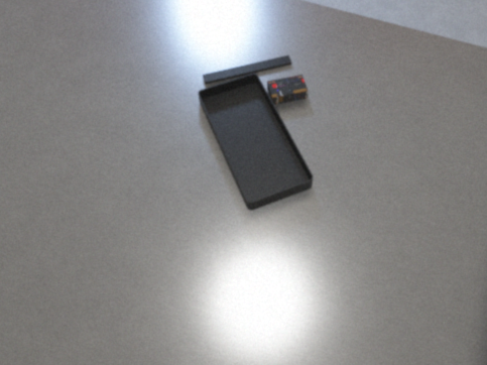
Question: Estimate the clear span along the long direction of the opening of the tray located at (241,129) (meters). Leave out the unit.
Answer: 0.271

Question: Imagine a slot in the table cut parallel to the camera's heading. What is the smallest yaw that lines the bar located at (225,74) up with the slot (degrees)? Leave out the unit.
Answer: 78

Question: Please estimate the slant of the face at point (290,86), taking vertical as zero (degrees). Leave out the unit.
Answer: 90

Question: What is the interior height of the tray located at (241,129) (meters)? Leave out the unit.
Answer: 0.027

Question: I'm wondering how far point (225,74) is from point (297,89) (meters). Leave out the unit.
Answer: 0.159

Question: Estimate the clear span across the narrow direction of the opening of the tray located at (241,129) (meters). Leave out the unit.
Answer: 0.123

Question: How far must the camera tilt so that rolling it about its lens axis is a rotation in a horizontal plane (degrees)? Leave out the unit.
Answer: 31

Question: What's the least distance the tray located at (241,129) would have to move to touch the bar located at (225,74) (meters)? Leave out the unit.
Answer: 0.025

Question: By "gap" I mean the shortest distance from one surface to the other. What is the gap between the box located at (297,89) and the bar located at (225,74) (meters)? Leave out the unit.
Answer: 0.049

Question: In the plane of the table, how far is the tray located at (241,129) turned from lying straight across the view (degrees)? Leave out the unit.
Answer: 69

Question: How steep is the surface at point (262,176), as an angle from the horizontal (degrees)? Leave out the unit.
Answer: 0

